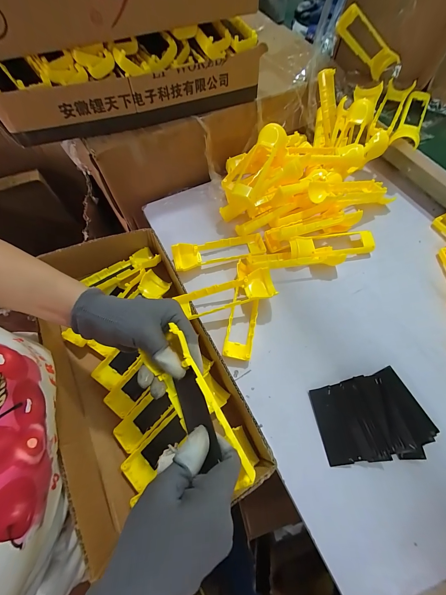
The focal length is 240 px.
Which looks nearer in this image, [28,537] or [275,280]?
[28,537]

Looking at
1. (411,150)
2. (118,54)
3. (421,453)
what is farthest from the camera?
(411,150)

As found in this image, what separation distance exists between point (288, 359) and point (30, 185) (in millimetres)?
1113

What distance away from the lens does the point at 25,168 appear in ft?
2.847

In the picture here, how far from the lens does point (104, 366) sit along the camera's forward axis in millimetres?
385

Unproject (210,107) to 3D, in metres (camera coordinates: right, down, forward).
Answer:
(-0.022, -0.346, 0.434)

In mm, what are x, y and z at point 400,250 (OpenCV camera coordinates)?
(343, -92, 455)

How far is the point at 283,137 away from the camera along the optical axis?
436 mm

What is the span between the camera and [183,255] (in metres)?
0.436

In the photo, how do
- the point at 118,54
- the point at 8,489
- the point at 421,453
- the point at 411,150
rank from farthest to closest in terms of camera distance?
1. the point at 411,150
2. the point at 118,54
3. the point at 421,453
4. the point at 8,489

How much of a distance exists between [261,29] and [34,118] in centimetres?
59.3

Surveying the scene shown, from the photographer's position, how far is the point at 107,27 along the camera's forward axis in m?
0.326

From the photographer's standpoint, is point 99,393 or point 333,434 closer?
point 333,434

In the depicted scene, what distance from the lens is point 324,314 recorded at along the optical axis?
0.401 m

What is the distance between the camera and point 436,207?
1.637ft

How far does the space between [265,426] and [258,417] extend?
0.048 feet

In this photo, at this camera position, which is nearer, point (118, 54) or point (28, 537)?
point (28, 537)

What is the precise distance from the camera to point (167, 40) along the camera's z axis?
372 mm

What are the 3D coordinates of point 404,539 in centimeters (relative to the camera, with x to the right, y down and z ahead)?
(21.4, 28.4, 28.2)

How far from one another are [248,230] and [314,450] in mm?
355

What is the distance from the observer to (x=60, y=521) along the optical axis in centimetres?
26.1

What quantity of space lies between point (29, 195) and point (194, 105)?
863mm

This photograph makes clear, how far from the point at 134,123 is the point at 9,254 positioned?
0.292 m
